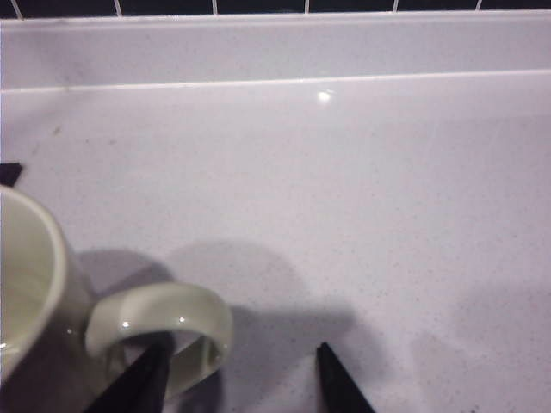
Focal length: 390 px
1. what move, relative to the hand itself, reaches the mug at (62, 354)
Left 1.7 inches; up 0.1 inches; back 0.0 inches.
